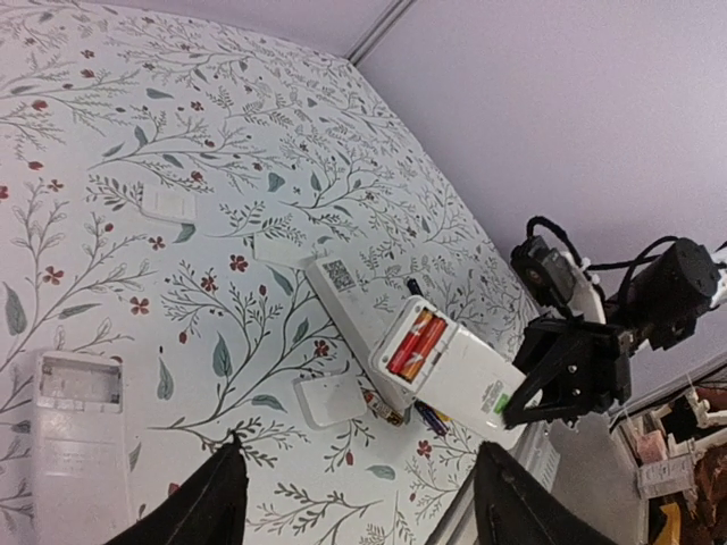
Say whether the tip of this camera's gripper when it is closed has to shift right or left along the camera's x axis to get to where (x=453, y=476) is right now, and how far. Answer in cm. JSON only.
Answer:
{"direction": "right", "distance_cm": 8.7}

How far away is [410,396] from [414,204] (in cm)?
33.1

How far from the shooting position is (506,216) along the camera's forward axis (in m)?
0.737

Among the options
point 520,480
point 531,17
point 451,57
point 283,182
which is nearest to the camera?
point 520,480

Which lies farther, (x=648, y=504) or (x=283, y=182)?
(x=648, y=504)

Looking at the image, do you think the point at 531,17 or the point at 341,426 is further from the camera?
the point at 531,17

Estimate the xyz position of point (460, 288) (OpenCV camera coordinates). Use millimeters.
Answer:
(139, 30, 525)

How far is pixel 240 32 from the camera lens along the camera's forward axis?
53.7cm

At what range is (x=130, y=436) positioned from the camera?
0.178 meters

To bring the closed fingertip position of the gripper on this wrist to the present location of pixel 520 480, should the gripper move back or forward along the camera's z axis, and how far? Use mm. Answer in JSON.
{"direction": "back", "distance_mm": 23}

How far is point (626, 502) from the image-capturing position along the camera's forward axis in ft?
1.792

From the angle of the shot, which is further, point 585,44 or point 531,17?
point 531,17

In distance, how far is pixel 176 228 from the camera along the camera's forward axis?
0.277 metres

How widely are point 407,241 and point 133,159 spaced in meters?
0.336

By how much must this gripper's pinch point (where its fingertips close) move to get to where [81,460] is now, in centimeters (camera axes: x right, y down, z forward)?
(-13.8, 4.3, 4.7)

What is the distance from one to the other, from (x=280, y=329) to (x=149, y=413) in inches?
4.84

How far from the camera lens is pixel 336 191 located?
0.453 meters

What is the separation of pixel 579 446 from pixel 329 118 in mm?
658

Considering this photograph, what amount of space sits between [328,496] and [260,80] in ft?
1.663

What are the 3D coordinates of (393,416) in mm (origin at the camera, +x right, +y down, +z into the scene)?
(28, 125, 309)

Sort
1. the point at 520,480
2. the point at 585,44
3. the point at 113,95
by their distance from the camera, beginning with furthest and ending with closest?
the point at 585,44 > the point at 113,95 > the point at 520,480

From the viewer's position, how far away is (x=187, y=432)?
20.3 centimetres

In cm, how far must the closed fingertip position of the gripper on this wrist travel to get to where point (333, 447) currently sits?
18.8

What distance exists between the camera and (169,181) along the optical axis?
0.295 m

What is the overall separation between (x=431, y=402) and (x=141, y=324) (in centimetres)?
19.1

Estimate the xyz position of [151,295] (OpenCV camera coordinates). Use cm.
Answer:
(-14.0, 1.9, 23.5)

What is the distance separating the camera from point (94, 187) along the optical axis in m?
0.242
